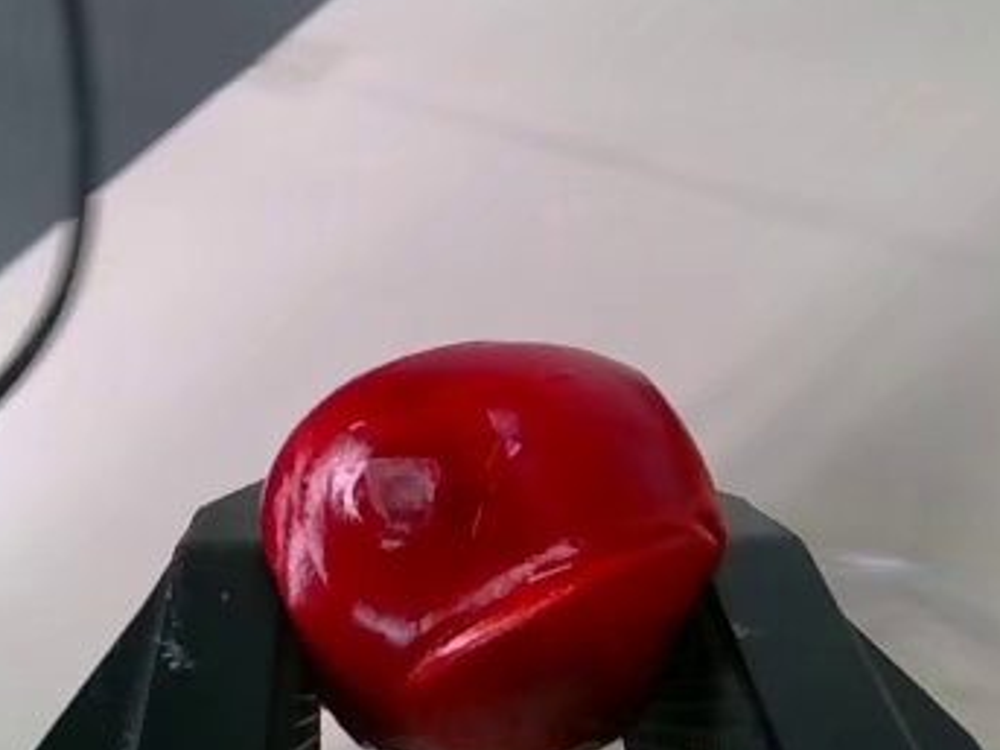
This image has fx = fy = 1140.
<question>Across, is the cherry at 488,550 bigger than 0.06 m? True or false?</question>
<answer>false</answer>
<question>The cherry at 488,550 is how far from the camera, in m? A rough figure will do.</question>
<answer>Looking through the camera, the cherry at 488,550 is about 0.07 m away.</answer>
